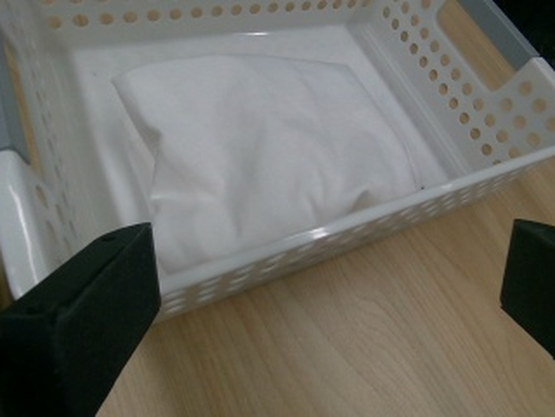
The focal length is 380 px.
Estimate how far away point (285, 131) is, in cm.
20.1
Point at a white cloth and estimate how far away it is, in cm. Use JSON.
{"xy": [273, 143], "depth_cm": 19.6}
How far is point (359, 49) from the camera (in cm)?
33.0
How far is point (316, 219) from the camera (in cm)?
18.3
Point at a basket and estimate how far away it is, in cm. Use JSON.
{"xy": [484, 129], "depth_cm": 27.5}
